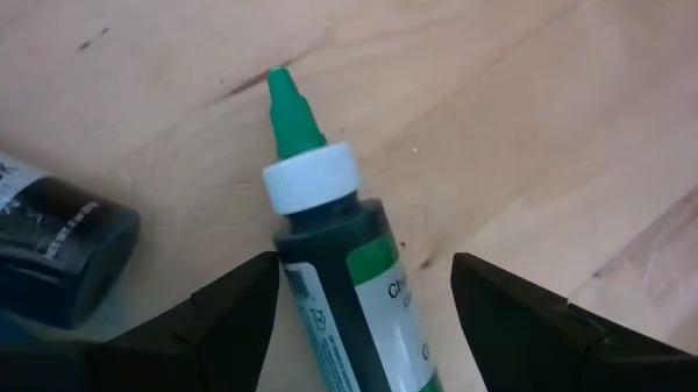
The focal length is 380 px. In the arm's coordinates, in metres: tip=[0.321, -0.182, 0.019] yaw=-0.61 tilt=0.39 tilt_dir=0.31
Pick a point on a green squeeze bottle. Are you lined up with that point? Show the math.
Green squeeze bottle: at (344, 271)
Where the gripper would land: (364, 269)
Offset right in the picture ≈ -0.008 m
Offset up in the picture ≈ 0.001 m
Picture right, in the arm's axes = (cos(yaw), sin(yaw)) = (cos(-0.61), sin(-0.61)) = (0.820, -0.573)
Picture up, in the arm's axes = (-sin(yaw), cos(yaw)) = (0.573, 0.820)
Move = offset right * picture right + offset up * picture up = -0.008 * (0.820, -0.573) + 0.001 * (0.573, 0.820) = (-0.006, 0.005) m
New position = tip + move = (0.321, -0.182) + (-0.006, 0.005) = (0.315, -0.177) m
Distance to move = sqrt((-0.006)^2 + 0.005^2) = 0.008 m
Lined up (within 0.02 m)? 0.008 < 0.02, so yes
